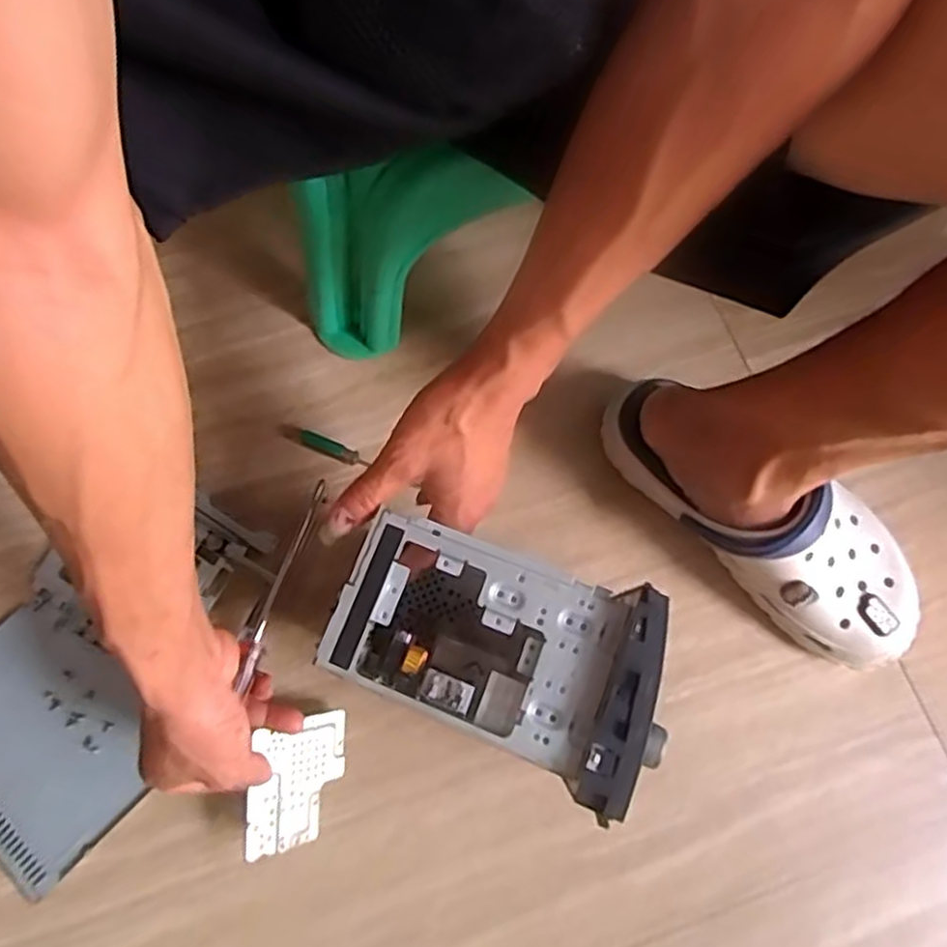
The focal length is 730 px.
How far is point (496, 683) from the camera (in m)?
0.372
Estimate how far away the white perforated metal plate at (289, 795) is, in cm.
52.3
